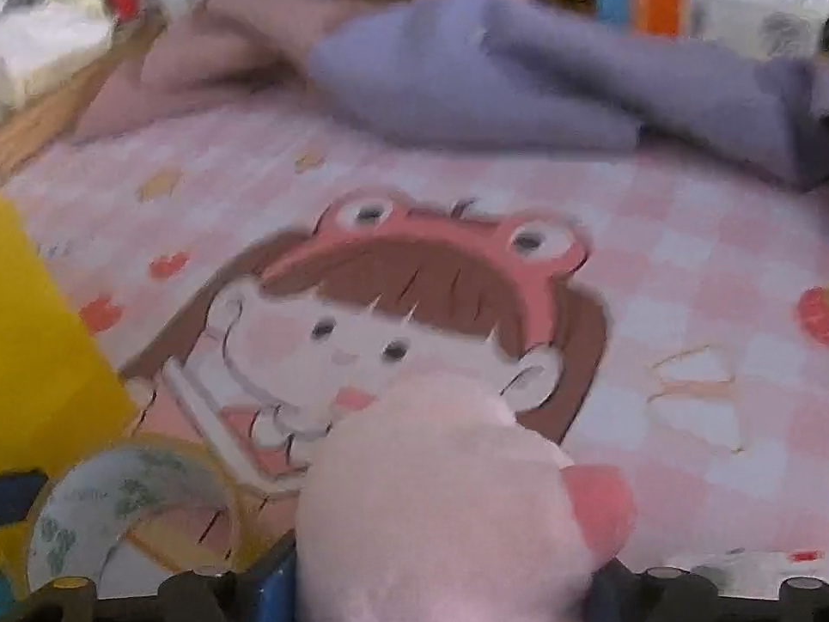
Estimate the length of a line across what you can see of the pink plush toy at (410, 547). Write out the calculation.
True span ~ 5.9 cm
Edges: (297, 539), (607, 561)
Span in the image = sqrt((607 - 297)**2 + (561 - 539)**2) = 311 px
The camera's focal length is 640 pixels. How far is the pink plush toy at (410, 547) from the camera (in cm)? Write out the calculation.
Distance = focal length * true span / span in the image = 640 * 5.9 / 311 = 12.1 cm
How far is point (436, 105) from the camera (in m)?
0.333
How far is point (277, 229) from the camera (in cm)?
32.9
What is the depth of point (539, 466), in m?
0.120
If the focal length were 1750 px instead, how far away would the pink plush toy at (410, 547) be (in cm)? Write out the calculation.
Distance = focal length * true span / span in the image = 1750 * 5.9 / 311 = 33.2 cm
